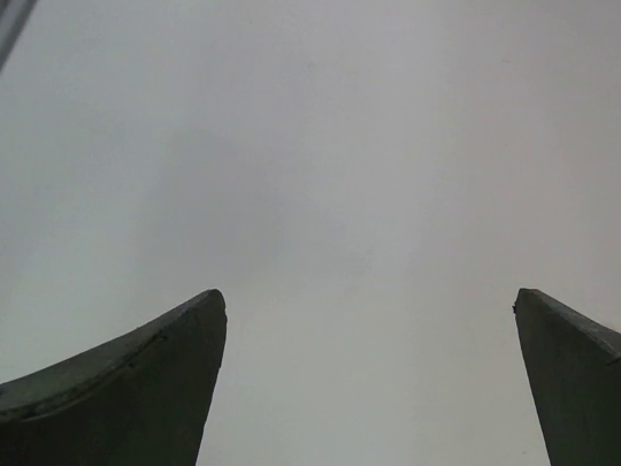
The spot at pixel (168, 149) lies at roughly 41.5 centimetres from the camera.
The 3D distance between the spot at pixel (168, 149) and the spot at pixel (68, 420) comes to 35.8 centimetres.
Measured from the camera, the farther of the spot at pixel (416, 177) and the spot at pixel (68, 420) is the spot at pixel (416, 177).
